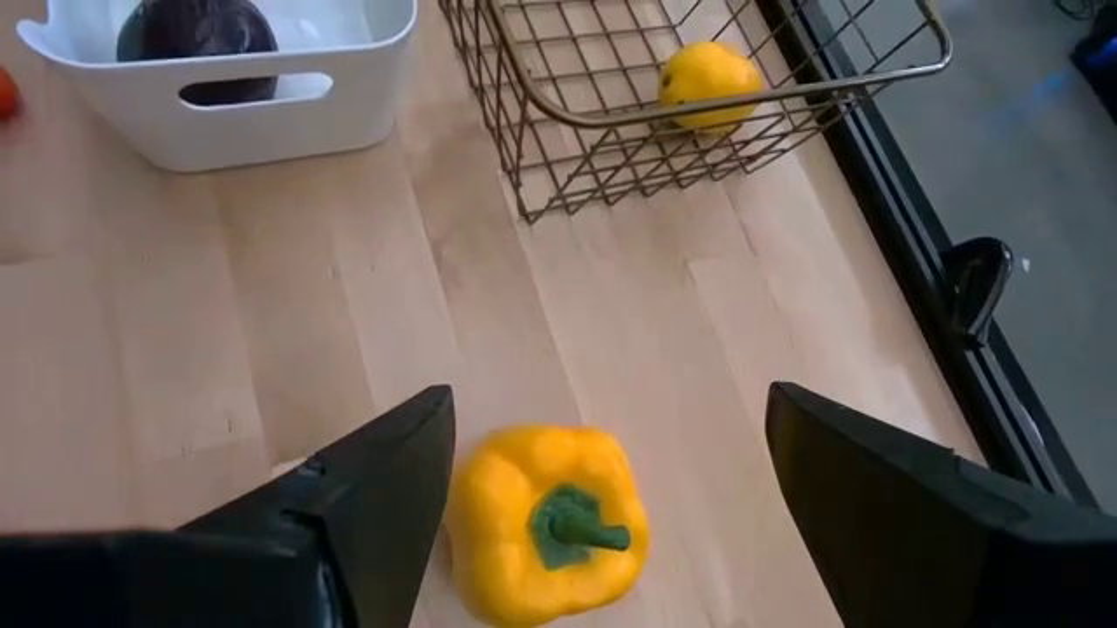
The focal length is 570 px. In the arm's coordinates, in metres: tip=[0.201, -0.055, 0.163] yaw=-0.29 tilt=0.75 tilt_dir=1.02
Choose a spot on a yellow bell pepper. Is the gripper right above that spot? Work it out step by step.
Yellow bell pepper: pixel (545, 522)
Going straight down, the gripper lands at: (524, 465)
Error right in the image ≈ 0.008 m
Error up in the image ≈ -0.020 m
Image right, in the arm's axes = (cos(yaw), sin(yaw)) = (cos(-0.29), sin(-0.29)) = (0.958, -0.286)
Image up, in the arm's axes = (-sin(yaw), cos(yaw)) = (0.286, 0.958)
Move = error right * image right + error up * image up = 0.008 * (0.958, -0.286) + (-0.020) * (0.286, 0.958) = (0.002, -0.021) m
New position = tip + move = (0.201, -0.055) + (0.002, -0.021) = (0.203, -0.076) m
Distance to move = sqrt(0.002^2 + (-0.021)^2) = 0.021 m
Lined up (within 0.02 m)? 0.021 >= 0.02, so no
